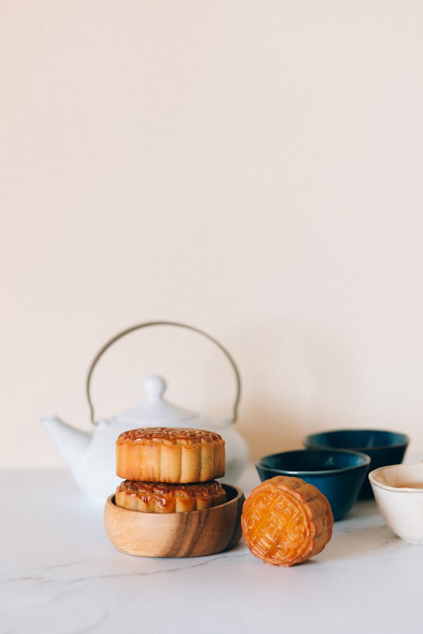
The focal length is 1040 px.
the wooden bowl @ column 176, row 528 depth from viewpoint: 0.75 meters
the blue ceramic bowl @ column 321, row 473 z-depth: 0.81 meters
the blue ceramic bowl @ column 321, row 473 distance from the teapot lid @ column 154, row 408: 0.18 meters
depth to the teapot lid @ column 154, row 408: 0.93 meters
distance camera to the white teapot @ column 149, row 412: 0.92 meters
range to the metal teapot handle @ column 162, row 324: 1.00 meters
